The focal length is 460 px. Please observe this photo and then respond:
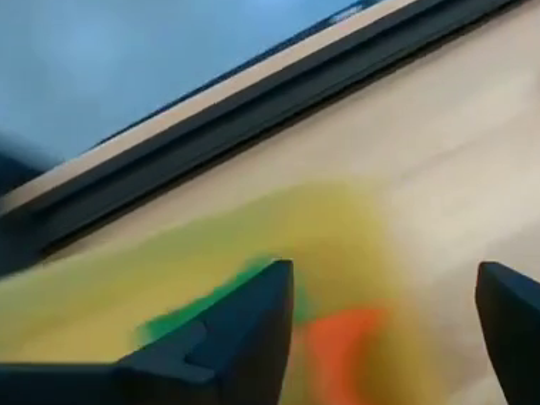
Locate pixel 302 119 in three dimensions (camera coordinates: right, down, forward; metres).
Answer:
(0.017, -0.041, 0.230)

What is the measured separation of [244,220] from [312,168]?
0.041 metres

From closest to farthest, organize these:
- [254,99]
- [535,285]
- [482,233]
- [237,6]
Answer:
[535,285], [482,233], [254,99], [237,6]

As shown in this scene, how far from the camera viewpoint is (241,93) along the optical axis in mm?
226

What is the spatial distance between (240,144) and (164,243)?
0.059 metres

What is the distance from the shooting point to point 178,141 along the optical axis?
22.9 centimetres

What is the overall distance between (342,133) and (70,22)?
1.200 meters

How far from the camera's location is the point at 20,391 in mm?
38

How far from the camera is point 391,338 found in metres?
0.203

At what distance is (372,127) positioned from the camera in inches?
8.82

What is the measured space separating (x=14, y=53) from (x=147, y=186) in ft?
3.934

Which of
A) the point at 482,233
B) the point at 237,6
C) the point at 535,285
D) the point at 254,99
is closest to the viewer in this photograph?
the point at 535,285

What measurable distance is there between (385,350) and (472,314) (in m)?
0.043

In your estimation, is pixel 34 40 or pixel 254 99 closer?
pixel 254 99

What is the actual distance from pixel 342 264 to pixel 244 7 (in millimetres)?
1084

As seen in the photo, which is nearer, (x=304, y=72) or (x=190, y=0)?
(x=304, y=72)

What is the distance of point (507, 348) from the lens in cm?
8.4

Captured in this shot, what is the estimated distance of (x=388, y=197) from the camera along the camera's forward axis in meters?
0.216

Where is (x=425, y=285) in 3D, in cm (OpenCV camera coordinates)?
(7.2, 3.9, 20.6)

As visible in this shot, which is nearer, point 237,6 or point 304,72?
point 304,72

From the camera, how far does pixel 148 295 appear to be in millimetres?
221

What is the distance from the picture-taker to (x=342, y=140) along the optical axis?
0.225 meters

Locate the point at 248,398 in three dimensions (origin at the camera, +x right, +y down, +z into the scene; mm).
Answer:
(-3, 31, 73)
